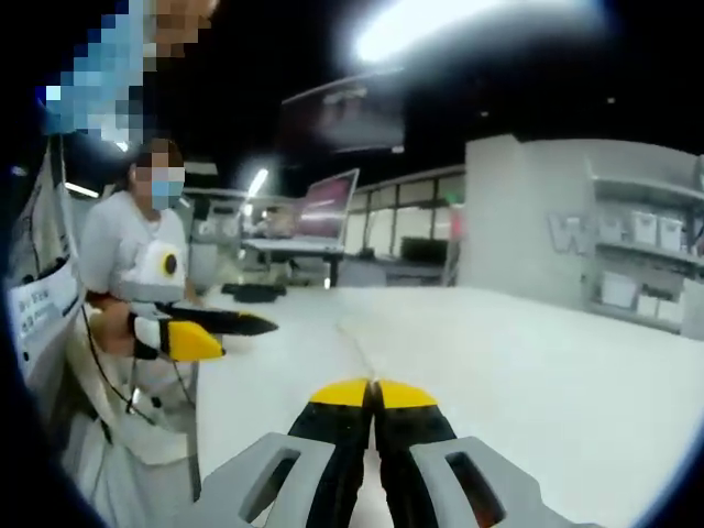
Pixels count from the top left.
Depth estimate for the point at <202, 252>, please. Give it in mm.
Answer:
About 3286 mm.
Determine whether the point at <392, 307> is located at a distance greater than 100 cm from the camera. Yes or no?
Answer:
No
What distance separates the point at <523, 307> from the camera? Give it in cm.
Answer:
Roughly 72.5 cm from the viewpoint.
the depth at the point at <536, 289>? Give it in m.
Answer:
Somewhere near 1.970 m.
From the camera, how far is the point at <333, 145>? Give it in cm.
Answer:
That's 70.6 cm.
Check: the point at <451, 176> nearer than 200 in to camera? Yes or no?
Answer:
Yes
